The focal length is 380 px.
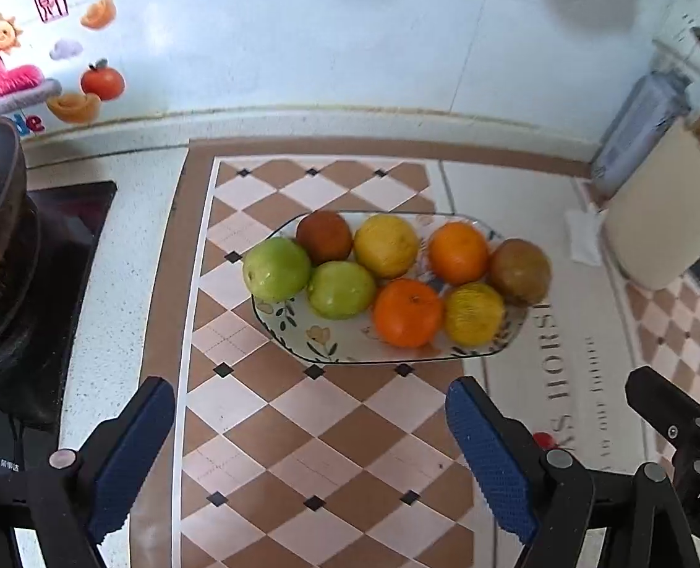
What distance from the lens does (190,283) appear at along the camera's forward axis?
36.4 cm

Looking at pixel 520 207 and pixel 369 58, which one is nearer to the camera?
pixel 369 58

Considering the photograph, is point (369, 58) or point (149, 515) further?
point (369, 58)

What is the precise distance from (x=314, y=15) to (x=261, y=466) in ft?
1.451

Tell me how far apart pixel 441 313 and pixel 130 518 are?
1.118ft

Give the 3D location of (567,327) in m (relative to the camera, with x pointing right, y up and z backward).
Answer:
(0.253, -0.051, -0.386)

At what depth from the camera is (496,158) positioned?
1.625 feet

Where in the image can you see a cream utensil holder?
(673, 220)

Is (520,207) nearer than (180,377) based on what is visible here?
No

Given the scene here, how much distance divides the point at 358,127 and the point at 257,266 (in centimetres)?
26.0

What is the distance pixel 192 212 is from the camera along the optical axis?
403 millimetres

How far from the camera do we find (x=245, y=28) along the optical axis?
1.071 feet

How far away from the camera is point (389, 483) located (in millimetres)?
300

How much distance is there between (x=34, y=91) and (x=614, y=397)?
82.3 cm

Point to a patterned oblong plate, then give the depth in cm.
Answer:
[299,339], 33.5 cm

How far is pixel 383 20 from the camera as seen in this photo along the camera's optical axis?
1.096ft

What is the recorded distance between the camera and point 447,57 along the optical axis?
0.380m

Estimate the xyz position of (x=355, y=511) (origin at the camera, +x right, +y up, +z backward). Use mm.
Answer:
(9, -196, -286)

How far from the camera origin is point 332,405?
32.7 cm
